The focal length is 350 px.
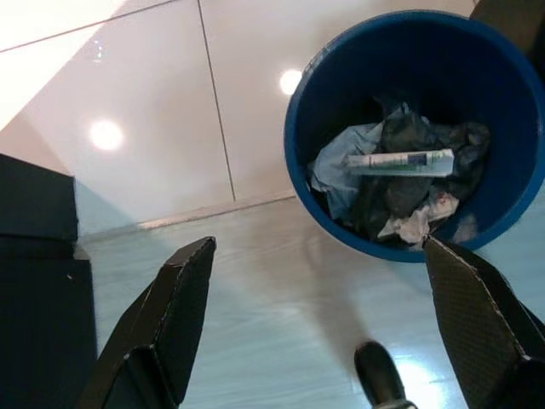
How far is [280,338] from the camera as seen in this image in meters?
0.639

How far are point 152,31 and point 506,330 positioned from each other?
36.07 inches

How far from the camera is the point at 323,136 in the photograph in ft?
1.727

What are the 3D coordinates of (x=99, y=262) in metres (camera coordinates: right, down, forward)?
(-0.372, 0.126, 0.711)

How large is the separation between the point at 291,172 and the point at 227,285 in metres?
0.352

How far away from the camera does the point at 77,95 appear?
796 millimetres

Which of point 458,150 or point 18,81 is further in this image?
point 18,81

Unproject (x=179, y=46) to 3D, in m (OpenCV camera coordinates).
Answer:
(-0.226, -0.360, 0.785)

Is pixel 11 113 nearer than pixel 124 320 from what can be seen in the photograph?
No

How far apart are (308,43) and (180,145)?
35.4 cm

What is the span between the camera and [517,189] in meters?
0.382

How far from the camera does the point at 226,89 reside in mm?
745

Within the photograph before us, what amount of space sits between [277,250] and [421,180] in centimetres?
30.1

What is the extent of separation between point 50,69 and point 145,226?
0.475 metres

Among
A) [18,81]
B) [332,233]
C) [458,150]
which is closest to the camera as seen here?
[332,233]

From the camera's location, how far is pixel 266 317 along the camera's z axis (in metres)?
0.647

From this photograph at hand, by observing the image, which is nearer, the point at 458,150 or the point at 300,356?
the point at 458,150

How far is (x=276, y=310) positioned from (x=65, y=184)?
0.510m

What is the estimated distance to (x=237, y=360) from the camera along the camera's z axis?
642 millimetres

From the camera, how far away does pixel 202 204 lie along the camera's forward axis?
700mm

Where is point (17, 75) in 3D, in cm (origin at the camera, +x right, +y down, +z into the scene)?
(-63.5, -31.0, 82.9)

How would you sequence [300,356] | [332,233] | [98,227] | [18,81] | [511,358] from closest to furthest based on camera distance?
[511,358] → [332,233] → [300,356] → [98,227] → [18,81]

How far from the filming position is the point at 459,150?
1.534ft
